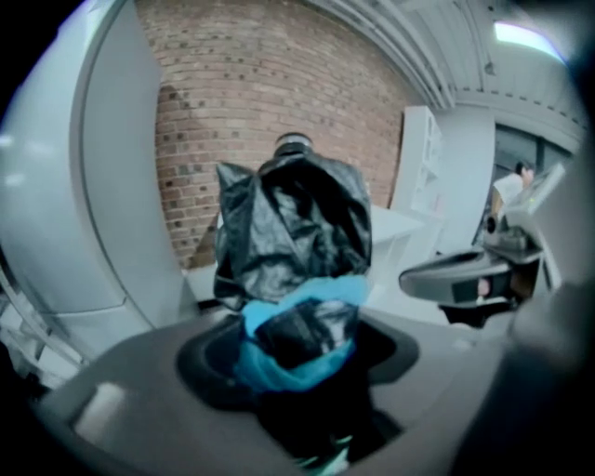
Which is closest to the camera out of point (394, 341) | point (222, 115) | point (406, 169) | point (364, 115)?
point (394, 341)

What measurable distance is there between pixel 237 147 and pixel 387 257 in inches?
41.71

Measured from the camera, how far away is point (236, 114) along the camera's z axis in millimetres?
561

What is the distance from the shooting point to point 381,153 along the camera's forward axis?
1149mm

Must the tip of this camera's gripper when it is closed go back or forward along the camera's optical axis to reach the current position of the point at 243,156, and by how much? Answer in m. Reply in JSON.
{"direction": "forward", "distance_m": 0.570}

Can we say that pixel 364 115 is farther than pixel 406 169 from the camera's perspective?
No

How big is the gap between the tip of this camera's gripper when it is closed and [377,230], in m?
0.586

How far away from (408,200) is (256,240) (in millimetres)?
1762

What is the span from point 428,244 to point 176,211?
2082 mm

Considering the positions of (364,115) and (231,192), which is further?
(364,115)

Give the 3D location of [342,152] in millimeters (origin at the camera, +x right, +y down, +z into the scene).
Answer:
(340, -665, 953)

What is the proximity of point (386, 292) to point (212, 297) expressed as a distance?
59.19 inches

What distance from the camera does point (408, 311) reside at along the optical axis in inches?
37.65

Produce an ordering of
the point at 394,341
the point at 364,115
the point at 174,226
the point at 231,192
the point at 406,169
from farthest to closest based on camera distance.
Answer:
the point at 406,169, the point at 364,115, the point at 174,226, the point at 231,192, the point at 394,341

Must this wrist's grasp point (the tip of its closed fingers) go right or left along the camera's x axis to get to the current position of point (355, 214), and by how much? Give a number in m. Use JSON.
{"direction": "right", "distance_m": 0.031}

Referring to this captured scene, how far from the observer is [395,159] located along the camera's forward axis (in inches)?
50.57

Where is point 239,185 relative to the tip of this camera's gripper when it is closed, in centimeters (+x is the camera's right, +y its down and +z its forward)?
(-4.4, -8.6, -3.0)

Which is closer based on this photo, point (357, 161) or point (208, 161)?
point (208, 161)

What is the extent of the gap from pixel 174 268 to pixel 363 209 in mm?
898

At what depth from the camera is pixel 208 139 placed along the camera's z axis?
1.830ft

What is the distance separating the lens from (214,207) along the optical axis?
72.2cm

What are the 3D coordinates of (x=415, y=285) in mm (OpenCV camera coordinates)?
(115, 47, 111)

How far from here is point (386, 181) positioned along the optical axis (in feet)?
4.434

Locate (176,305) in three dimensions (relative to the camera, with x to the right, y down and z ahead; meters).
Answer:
(-0.578, 0.318, 0.502)

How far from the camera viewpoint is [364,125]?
3.051 feet

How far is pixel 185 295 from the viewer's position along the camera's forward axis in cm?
66.2

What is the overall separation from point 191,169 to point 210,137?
0.193 m
